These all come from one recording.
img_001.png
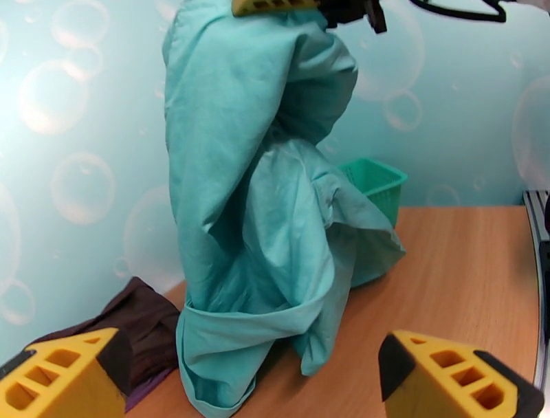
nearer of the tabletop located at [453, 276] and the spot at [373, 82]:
tabletop located at [453, 276]
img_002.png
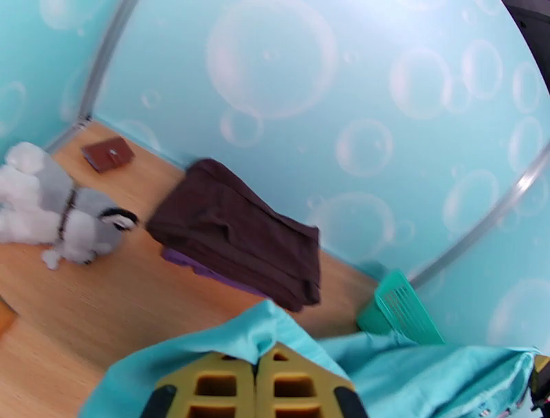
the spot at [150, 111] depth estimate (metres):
0.641
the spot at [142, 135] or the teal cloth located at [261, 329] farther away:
spot at [142, 135]
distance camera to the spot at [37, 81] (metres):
0.358
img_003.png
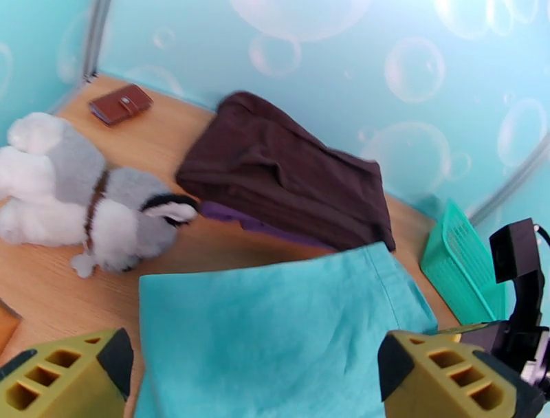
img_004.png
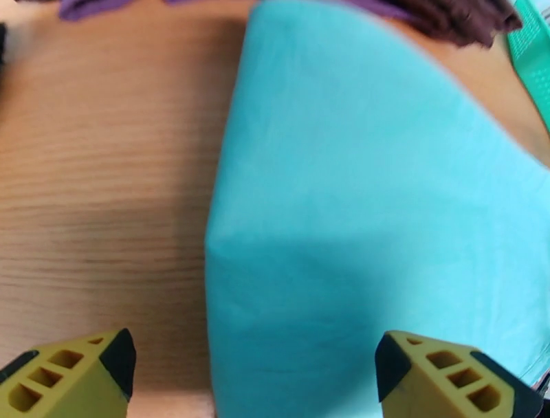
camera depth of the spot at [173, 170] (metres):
0.116
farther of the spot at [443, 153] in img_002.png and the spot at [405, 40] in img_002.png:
spot at [443, 153] in img_002.png
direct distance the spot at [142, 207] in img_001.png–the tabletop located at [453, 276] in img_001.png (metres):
0.640
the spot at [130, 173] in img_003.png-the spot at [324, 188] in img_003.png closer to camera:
spot at [130, 173] in img_003.png
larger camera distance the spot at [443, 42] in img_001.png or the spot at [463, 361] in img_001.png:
spot at [443, 42] in img_001.png
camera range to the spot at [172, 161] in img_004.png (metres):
0.117
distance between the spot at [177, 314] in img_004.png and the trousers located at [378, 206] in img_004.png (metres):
0.101
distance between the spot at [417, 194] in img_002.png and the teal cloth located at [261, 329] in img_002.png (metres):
0.797
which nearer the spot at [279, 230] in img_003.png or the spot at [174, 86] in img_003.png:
spot at [279, 230] in img_003.png
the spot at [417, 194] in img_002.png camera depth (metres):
0.731
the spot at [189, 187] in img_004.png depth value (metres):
0.117
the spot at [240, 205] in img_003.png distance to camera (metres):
0.391
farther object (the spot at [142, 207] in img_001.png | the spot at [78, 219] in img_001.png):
spot at [142, 207] in img_001.png
